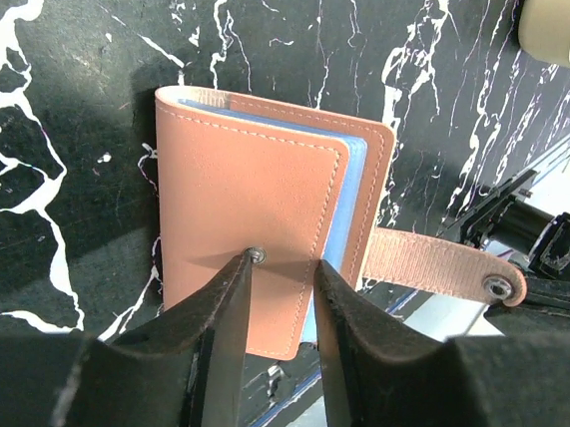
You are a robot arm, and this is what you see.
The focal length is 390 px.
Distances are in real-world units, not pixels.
So how far is the spot at pixel [120, 131] from the spot at pixel [439, 114]? Answer in a sentence. Answer: The spot at pixel [120, 131] and the spot at pixel [439, 114] sit about 23.3 cm from each other.
depth of the spot at pixel [120, 131]
Answer in a sentence. Answer: The spot at pixel [120, 131] appears at a camera distance of 13.4 cm.
What's the front-to-back distance from the spot at pixel [189, 118] to the spot at pixel [420, 274], relative to the camera? Answer in a sentence. Answer: Along the optical axis, the spot at pixel [420, 274] is offset behind the spot at pixel [189, 118] by 2.4 cm.
Work out how far the spot at pixel [288, 147] is from the camera's viewpoint. Answer in a sentence. Answer: The range from the camera to the spot at pixel [288, 147] is 12.0 cm.
